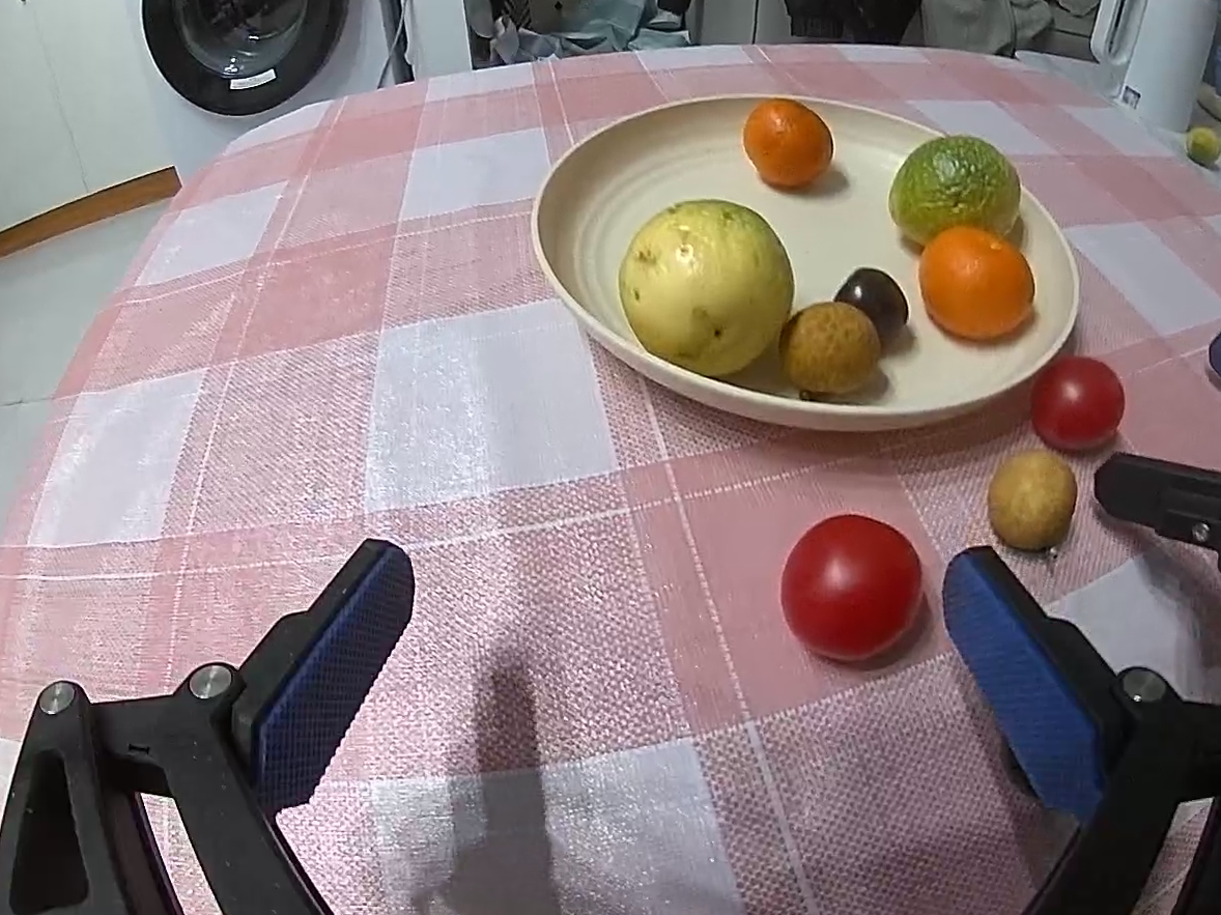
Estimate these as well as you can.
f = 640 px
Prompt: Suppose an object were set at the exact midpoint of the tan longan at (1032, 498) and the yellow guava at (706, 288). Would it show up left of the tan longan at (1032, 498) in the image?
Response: Yes.

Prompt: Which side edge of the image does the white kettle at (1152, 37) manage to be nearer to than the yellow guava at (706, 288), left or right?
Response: Right.

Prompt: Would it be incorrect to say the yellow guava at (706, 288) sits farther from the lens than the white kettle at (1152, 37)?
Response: Yes.

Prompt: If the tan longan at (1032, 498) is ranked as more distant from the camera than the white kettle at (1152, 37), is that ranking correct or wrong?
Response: Wrong.

